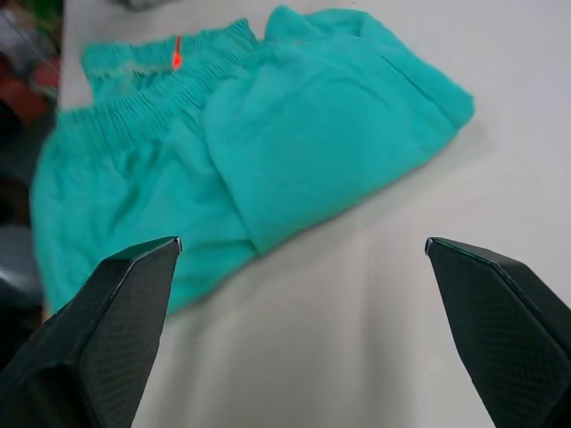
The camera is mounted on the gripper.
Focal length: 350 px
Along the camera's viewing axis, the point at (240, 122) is 18.9 cm out.
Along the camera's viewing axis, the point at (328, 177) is 17.4 cm out.
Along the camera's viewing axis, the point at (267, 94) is 19.3 cm out.
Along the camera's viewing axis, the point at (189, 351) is 16.6 cm out.
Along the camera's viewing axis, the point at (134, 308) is 7.2 cm out.
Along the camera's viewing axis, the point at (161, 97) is 21.1 cm out.
